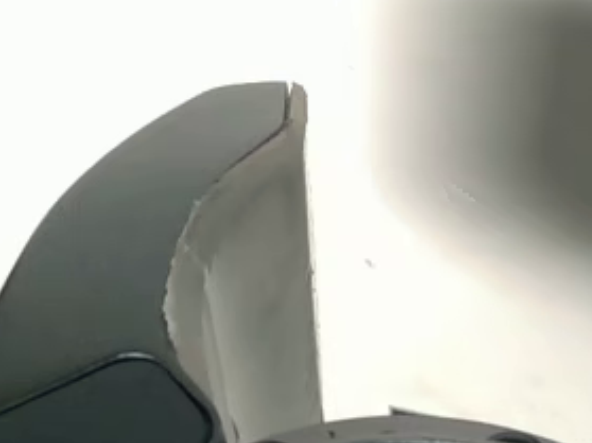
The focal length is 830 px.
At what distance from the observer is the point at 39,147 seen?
1.071 ft

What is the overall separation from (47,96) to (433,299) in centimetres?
16.2

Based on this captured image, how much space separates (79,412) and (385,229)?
225mm

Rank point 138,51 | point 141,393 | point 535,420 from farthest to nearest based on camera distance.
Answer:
point 535,420
point 138,51
point 141,393

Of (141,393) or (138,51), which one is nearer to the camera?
(141,393)

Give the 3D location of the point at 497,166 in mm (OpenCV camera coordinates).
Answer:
(64, -18, 261)

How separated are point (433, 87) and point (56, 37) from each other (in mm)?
136

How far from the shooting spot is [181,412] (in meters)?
0.070

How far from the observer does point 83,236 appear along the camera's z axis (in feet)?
0.287

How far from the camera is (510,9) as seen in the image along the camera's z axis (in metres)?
0.231

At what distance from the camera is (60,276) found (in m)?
0.084

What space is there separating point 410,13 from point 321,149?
59 mm

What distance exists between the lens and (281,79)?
27.0 cm

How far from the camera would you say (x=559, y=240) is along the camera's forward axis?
0.881 ft

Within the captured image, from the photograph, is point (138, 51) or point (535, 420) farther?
point (535, 420)

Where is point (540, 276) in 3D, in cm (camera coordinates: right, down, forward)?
(8.2, 1.8, 27.9)

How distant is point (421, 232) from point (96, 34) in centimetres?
13.2

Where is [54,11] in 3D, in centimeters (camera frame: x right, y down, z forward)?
(-8.5, -7.4, 28.7)

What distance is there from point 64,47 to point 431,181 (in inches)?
5.45

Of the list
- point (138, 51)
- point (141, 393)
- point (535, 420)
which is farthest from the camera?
point (535, 420)

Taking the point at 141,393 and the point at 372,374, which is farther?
the point at 372,374

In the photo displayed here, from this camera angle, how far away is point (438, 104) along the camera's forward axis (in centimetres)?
25.6

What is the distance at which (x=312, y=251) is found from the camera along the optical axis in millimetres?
308
